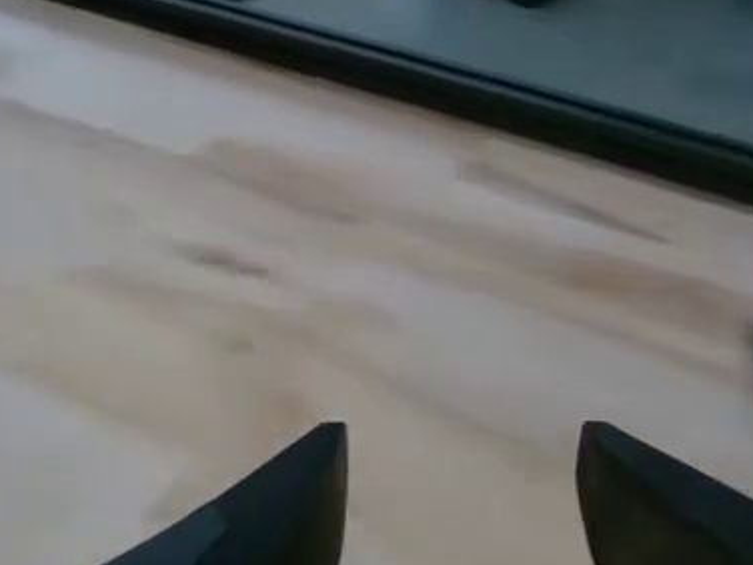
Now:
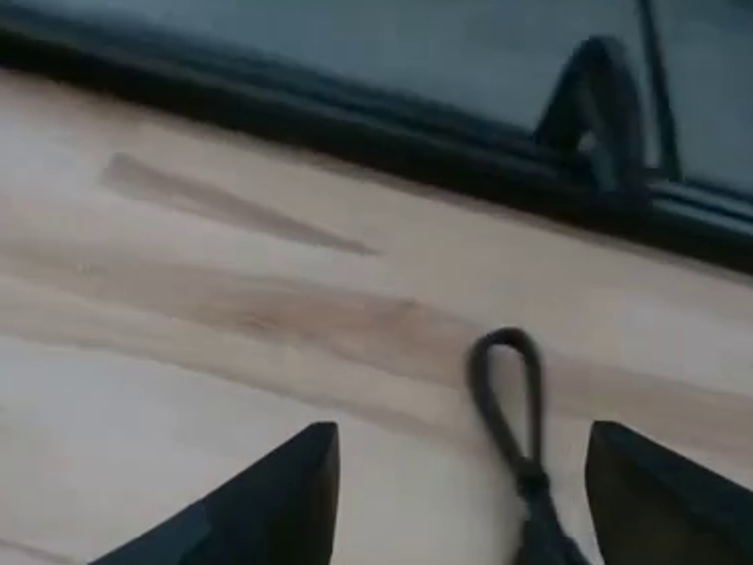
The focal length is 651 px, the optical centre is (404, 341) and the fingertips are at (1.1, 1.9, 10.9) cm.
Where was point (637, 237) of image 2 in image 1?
out of view
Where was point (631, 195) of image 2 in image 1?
out of view
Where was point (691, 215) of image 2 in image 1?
out of view
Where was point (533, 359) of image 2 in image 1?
out of view
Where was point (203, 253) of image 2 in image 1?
[536, 232]
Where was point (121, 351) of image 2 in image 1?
[485, 293]
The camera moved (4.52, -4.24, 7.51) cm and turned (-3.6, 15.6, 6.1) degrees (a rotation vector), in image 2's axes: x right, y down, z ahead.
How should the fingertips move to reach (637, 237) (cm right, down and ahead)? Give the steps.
Same point in image 1: out of view, so can't triangulate
Estimated depth ≈ 28.4 cm
Right of the camera = (x - centre x) * depth / focal length = (637 - 404) * 28.4 / 651 = 10.2 cm
Down from the camera = (y - centre y) * depth / focal length = (237 - 341) * 28.4 / 651 = -4.5 cm
From the fingertips = (right, down, depth) - fingertips = (10.2, -4.5, 28.4) - (1.1, 1.9, 10.9) = (9.1, -6.4, 17.5) cm
If I closed now, would that point be between the fingertips? no
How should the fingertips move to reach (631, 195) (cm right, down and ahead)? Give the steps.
Same point in image 1: out of view, so can't triangulate
Estimated depth ≈ 26.9 cm
Right of the camera = (x - centre x) * depth / focal length = (631 - 404) * 26.9 / 651 = 9.4 cm
Down from the camera = (y - centre y) * depth / focal length = (195 - 341) * 26.9 / 651 = -6.0 cm
From the fingertips = (right, down, depth) - fingertips = (9.4, -6.0, 26.9) - (1.1, 1.9, 10.9) = (8.3, -7.9, 16.0) cm
If I closed now, would that point be between the fingertips? no
